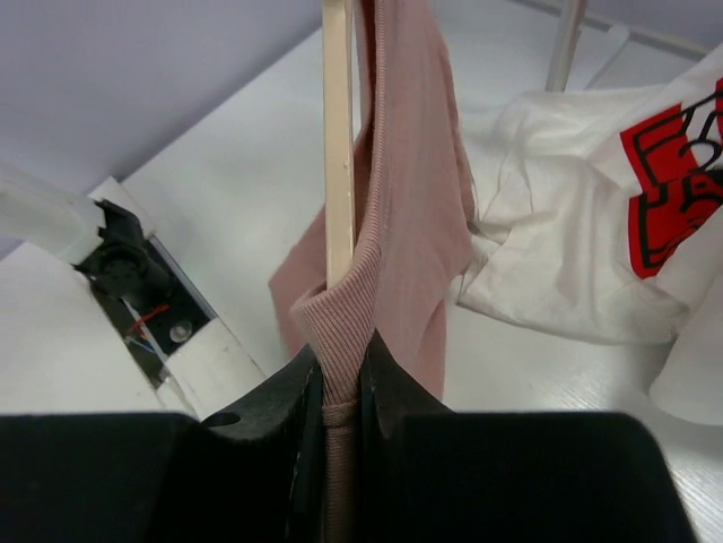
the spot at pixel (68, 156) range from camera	70 centimetres
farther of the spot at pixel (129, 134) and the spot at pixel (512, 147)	the spot at pixel (129, 134)
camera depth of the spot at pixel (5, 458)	3 centimetres
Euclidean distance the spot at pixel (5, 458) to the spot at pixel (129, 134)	84 centimetres
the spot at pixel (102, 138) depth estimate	72 centimetres
